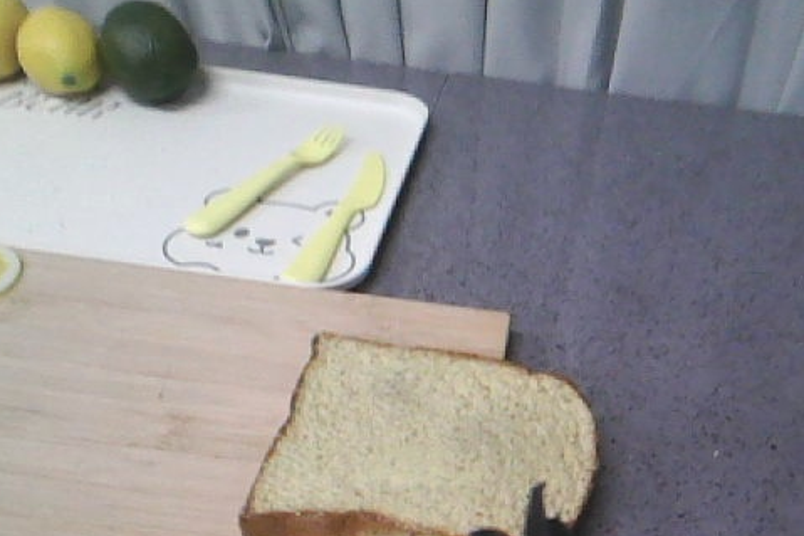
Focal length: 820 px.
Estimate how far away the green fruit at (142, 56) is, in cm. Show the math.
True size ≈ 6.4 cm
Edge pixels: (117, 82), (179, 20)
Size in pixels = √((179 - 117)² + (82 - 20)²) = 88 px
Depth = focal length · true size / size in pixels = 820 · 6.4 / 88 = 59.6 cm
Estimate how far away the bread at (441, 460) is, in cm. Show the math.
True size ≈ 13.9 cm
Edge pixels: (278, 435), (592, 484)
Size in pixels = √((592 - 278)² + (484 - 435)²) = 318 px
Depth = focal length · true size / size in pixels = 820 · 13.9 / 318 = 35.8 cm
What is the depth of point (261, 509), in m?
0.332
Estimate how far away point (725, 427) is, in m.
0.436
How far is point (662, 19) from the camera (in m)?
0.690
